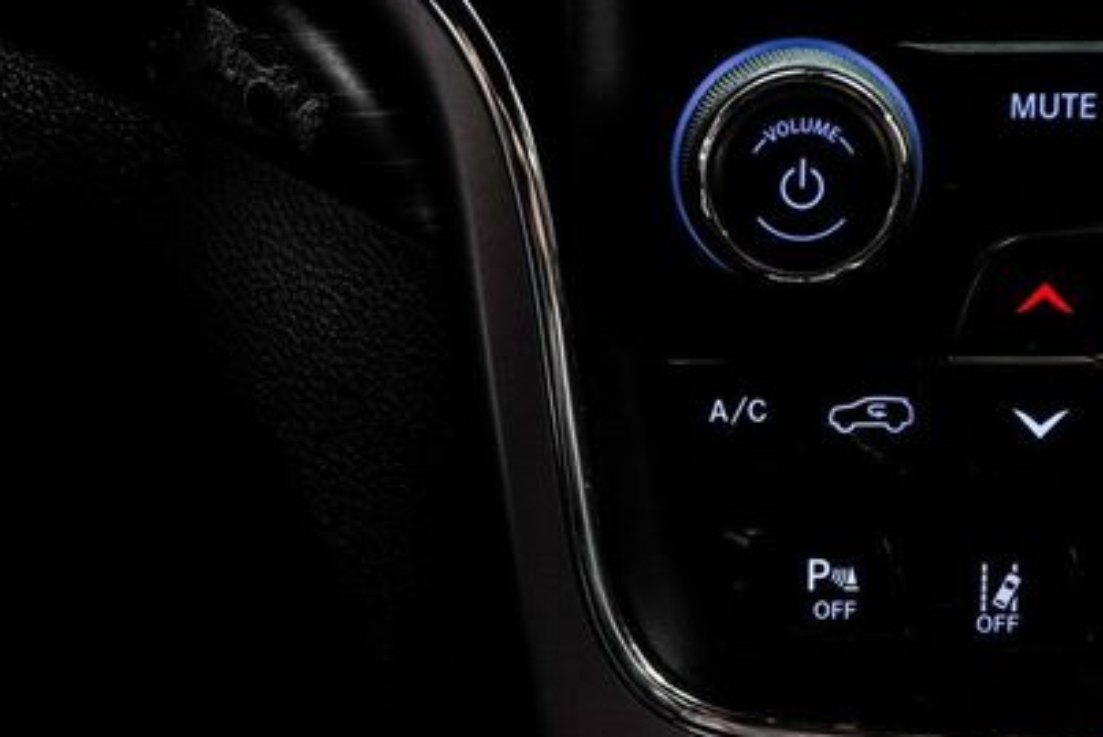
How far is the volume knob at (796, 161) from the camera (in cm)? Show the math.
Edge pixels: (671, 156), (922, 156)
Real size ~ 3.9 cm
Size in pixels = 922 - 671 = 251 px
Focal length ~ 2040 px
Depth = focal length * real size / size in pixels = 2040 * 3.9 / 251 = 31.7 cm
